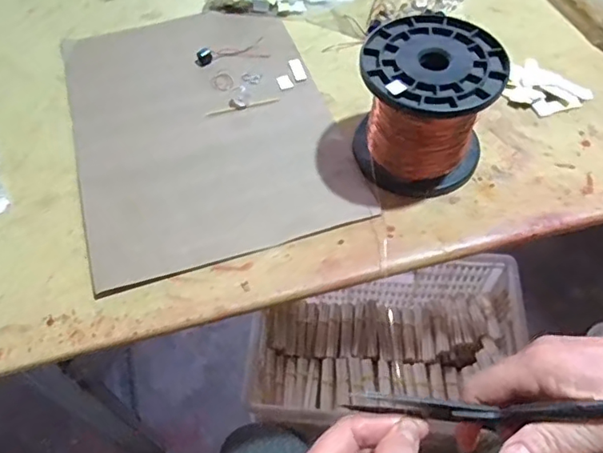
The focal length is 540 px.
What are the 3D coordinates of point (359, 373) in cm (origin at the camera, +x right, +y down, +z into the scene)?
(9.8, 24.8, 92.0)

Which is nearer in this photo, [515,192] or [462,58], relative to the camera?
[462,58]

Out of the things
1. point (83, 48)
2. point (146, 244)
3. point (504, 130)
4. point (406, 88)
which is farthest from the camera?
point (83, 48)

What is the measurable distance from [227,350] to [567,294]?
746 mm

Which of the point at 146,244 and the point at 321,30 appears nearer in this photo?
the point at 146,244

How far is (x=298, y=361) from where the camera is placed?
94.3 cm

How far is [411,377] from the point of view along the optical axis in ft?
3.004

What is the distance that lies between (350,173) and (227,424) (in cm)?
80.2

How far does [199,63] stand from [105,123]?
3.98 inches

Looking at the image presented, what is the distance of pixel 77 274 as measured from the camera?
0.372 m

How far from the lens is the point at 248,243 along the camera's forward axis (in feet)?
1.260

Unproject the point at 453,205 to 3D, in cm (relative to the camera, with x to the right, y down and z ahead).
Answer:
(11.1, -1.6, 40.0)

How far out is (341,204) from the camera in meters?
0.402

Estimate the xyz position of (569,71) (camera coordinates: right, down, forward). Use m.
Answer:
(0.236, -0.136, 0.479)

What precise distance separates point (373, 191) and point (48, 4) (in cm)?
39.4

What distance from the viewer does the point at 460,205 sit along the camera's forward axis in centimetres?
40.0

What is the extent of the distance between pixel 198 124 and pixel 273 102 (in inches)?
2.61

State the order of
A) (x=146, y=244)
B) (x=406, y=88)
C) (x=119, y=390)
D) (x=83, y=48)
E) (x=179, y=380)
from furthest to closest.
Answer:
(x=179, y=380) > (x=119, y=390) > (x=83, y=48) > (x=146, y=244) > (x=406, y=88)

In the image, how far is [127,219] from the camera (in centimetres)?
39.8

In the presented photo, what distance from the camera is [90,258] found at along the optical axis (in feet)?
1.247

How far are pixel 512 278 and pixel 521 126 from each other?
56.1 cm

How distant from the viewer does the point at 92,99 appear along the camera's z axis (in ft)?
1.536

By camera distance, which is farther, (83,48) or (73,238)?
(83,48)
